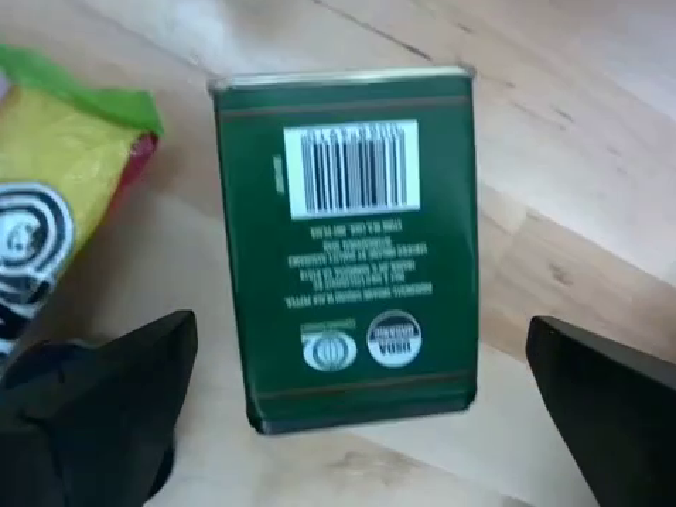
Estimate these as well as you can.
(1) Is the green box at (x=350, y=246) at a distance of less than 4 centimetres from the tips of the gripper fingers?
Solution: yes
